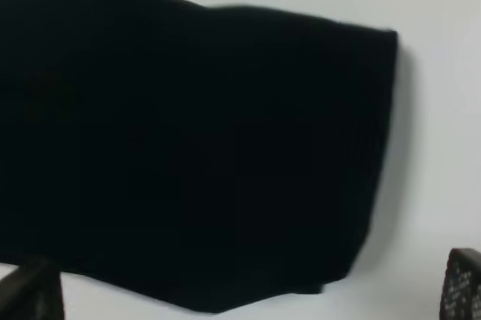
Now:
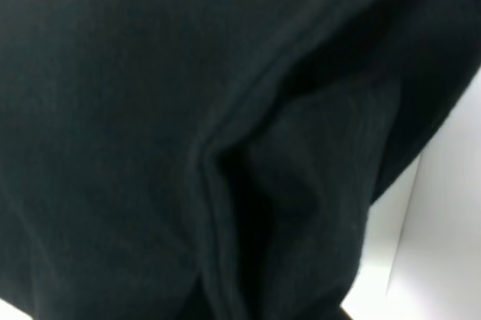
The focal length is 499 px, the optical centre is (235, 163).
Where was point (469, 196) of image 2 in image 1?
out of view
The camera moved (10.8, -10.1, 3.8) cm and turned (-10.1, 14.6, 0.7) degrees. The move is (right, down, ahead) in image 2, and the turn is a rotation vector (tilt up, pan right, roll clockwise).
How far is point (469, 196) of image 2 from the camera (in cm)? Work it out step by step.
Same point in image 1: out of view, so can't triangulate
Depth ≈ 37.2 cm
